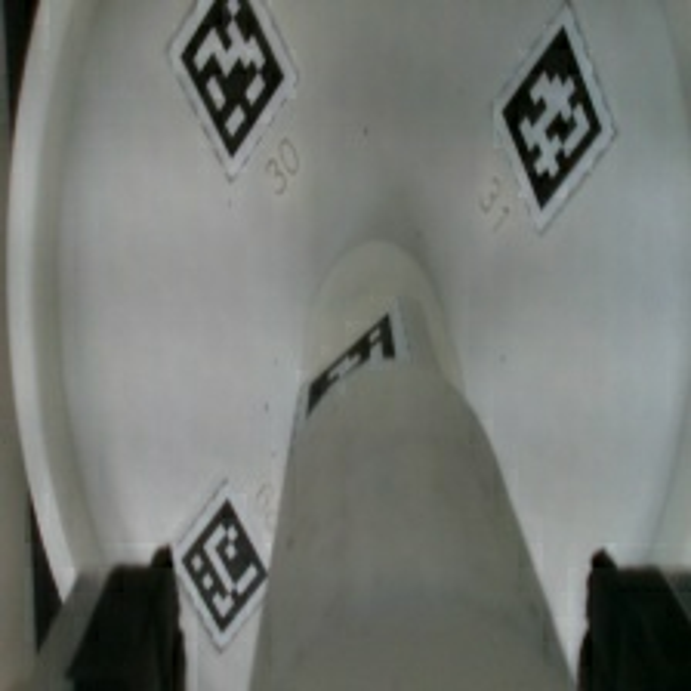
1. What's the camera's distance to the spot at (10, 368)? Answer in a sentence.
The spot at (10, 368) lies at roughly 15 cm from the camera.
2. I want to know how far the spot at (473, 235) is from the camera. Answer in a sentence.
The spot at (473, 235) sits 14 cm from the camera.
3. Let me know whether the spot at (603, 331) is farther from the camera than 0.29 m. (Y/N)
N.
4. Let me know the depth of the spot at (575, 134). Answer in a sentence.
The spot at (575, 134) sits 14 cm from the camera.
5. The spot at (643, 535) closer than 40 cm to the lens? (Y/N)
Y.
